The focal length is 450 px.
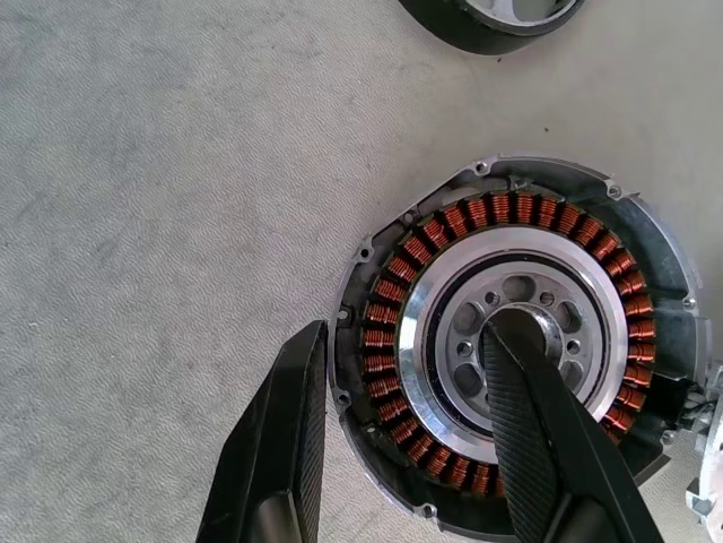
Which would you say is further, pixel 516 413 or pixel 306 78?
pixel 306 78

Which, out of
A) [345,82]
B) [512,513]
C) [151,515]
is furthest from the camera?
[345,82]

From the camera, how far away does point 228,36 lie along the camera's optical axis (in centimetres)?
12.1

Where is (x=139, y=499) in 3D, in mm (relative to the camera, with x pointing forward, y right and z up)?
(106, -52, -55)

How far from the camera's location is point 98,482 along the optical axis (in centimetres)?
10.5

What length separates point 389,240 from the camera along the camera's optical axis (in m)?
0.108

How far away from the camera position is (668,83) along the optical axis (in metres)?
0.155

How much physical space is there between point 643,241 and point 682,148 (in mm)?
68

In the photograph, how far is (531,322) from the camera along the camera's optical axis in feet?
0.349

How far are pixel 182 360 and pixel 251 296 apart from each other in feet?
0.076

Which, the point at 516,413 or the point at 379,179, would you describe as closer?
the point at 516,413

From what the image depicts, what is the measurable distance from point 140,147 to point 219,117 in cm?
2.2

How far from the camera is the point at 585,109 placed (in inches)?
5.73

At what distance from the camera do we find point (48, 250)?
0.109 metres

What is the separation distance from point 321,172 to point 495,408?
7.5cm

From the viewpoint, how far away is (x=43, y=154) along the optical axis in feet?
0.360

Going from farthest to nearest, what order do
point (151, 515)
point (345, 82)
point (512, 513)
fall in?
point (345, 82), point (151, 515), point (512, 513)

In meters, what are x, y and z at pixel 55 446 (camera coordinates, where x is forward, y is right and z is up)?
(0.105, -0.071, -0.041)

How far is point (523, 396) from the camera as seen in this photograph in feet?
0.242

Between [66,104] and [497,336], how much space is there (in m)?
0.118

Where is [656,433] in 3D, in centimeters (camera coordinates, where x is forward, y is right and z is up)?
(11.0, 7.5, -4.1)

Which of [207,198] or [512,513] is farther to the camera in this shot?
[207,198]

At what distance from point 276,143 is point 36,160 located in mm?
59
